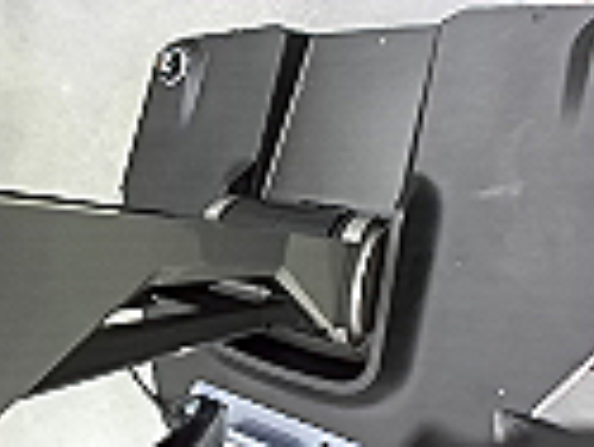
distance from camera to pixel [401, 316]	40 cm.
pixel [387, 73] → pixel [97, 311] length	45 cm.
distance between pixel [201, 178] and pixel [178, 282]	35 cm.
